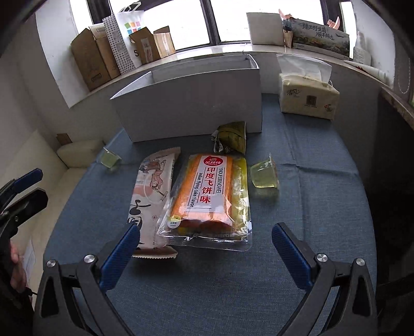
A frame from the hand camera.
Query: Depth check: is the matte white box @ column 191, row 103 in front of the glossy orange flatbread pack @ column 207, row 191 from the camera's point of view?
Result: no
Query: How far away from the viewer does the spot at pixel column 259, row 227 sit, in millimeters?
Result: 166 mm
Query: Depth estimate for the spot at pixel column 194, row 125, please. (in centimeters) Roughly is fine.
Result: 29 cm
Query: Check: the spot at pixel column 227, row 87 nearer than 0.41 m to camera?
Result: yes
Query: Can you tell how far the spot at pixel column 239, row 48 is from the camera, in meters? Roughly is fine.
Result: 0.40 m
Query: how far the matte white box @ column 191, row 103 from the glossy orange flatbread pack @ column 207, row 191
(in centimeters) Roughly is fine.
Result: 17 cm
